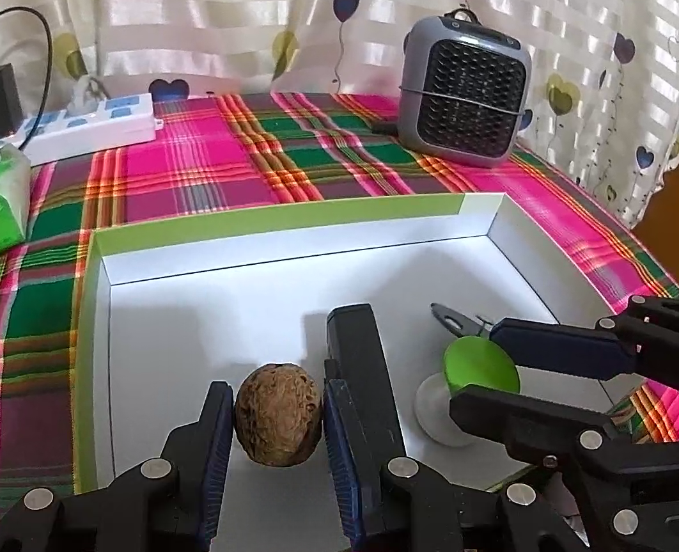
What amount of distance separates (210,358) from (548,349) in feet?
0.448

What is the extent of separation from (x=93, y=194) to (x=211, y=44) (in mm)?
237

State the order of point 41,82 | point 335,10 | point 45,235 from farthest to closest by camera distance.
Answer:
point 335,10
point 41,82
point 45,235

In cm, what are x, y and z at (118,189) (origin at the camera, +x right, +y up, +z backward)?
(-15.3, 6.3, -24.0)

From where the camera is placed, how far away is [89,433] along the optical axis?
9.6 centimetres

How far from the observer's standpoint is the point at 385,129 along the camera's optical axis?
14.88 inches

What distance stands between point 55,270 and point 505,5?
1.930 ft

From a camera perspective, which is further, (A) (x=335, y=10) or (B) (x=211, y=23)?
(A) (x=335, y=10)

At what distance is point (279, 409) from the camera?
0.102 metres

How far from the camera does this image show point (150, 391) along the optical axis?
0.451 ft

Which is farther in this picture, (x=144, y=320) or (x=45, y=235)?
(x=45, y=235)

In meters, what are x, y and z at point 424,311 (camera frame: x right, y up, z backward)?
(0.044, -0.018, -0.198)

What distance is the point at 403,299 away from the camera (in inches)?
7.92

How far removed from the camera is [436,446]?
0.144 m

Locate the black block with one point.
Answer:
[356, 362]

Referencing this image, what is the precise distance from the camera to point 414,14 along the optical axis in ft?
1.374

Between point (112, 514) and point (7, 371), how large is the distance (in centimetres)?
12.7

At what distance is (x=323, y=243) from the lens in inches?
8.20
